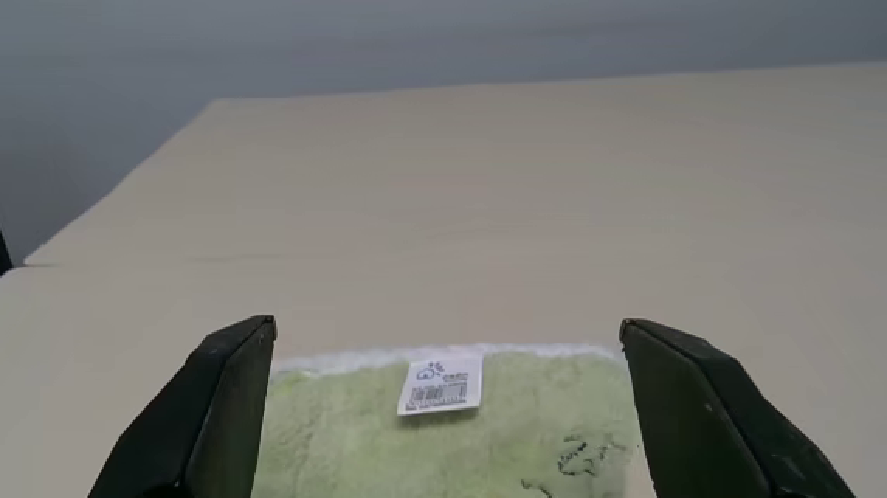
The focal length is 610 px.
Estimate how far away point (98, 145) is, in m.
1.122
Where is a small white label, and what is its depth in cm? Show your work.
Pixel: (441, 385)
Endpoints: (402, 389), (481, 379)
Apparent span = sqrt((481 - 402)**2 + (389 - 379)**2) = 80 px
Actual span ~ 2.5 cm
Distance = focal length * actual span / apparent span = 610 * 2.5 / 80 = 19.1 cm
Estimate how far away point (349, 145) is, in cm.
66.3
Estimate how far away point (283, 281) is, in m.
0.381
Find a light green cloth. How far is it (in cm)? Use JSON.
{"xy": [453, 475], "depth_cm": 16.6}
